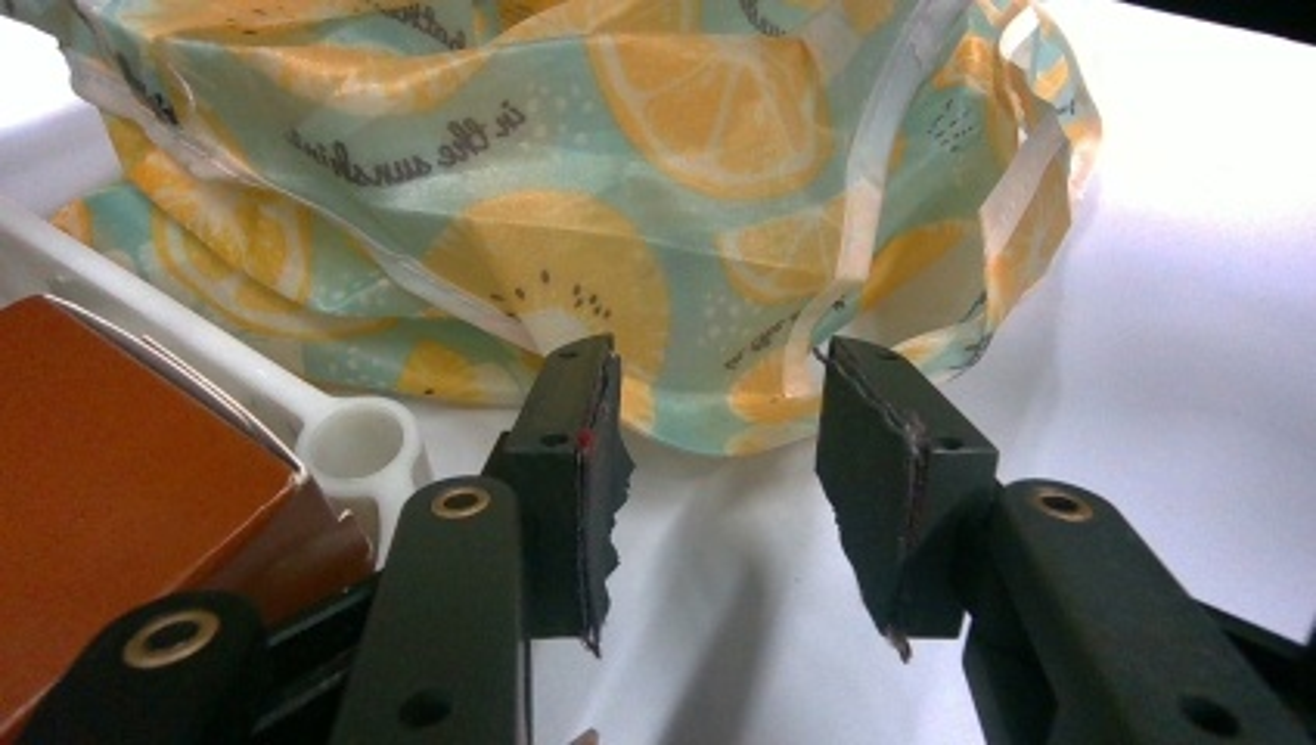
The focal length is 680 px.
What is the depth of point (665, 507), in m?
0.132
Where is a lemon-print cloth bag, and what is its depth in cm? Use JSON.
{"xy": [622, 187], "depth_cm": 9.5}
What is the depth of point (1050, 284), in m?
0.185
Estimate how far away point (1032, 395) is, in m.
0.158
